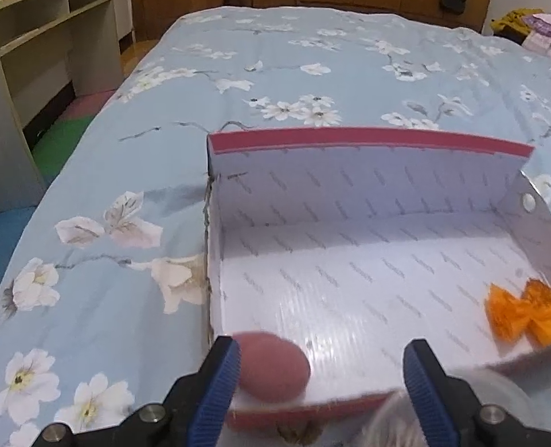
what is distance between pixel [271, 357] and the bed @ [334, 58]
approx. 62 cm

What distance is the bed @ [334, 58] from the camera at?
approx. 64 cm

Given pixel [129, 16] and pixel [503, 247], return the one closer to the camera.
pixel [503, 247]

